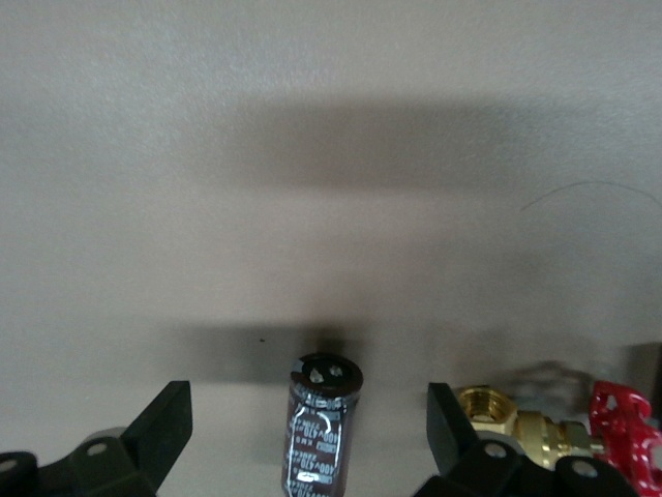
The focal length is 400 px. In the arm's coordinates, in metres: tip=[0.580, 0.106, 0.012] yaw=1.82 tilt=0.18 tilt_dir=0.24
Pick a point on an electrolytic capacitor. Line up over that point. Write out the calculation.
Electrolytic capacitor: at (323, 425)
Where the gripper would land: (309, 404)
Gap right in the image ≈ 0.005 m
Gap up in the image ≈ -0.004 m
Image right, in the arm's axes = (cos(yaw), sin(yaw)) = (cos(1.82), sin(1.82)) = (-0.247, 0.969)
Image up, in the arm's axes = (-sin(yaw), cos(yaw)) = (-0.969, -0.247)
Move = gap right * image right + gap up * image up = 0.005 * (-0.247, 0.969) + (-0.004) * (-0.969, -0.247) = (0.003, 0.006) m
New position = tip + move = (0.580, 0.106) + (0.003, 0.006) = (0.583, 0.112) m
Length of the move = sqrt(0.003^2 + 0.006^2) = 0.007 m
Lined up before moving (within 0.02 m)? 0.007 < 0.02, so yes
